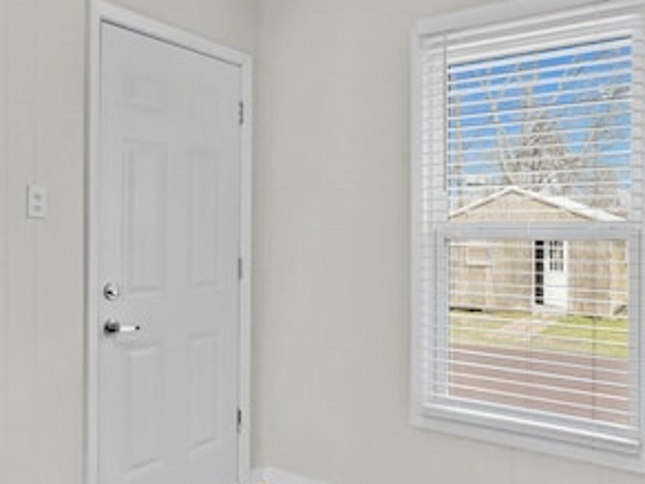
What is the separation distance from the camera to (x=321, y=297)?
127 inches

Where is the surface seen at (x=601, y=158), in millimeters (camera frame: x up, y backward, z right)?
(300, -2525, 986)

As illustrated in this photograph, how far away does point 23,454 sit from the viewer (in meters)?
2.30

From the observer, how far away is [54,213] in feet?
7.78

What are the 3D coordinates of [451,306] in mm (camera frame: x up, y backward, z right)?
(-263, -2882, 524)

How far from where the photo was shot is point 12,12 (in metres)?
2.23

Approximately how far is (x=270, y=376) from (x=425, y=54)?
1.67 meters

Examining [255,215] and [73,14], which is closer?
[73,14]

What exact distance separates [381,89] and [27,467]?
80.7 inches

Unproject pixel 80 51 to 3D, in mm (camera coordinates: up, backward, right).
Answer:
(698, -2464, -892)

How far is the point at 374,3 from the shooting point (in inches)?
120

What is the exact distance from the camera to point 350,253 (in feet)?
10.3

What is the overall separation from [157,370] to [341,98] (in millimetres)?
1451

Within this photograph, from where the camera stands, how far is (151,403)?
282 cm

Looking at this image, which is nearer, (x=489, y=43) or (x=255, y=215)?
(x=489, y=43)

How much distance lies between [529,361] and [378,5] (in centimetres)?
162

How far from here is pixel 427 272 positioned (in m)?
2.91

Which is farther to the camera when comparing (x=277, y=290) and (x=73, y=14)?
(x=277, y=290)

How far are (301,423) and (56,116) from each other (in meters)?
1.80

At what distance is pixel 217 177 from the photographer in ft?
10.2

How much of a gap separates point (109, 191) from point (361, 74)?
4.05ft
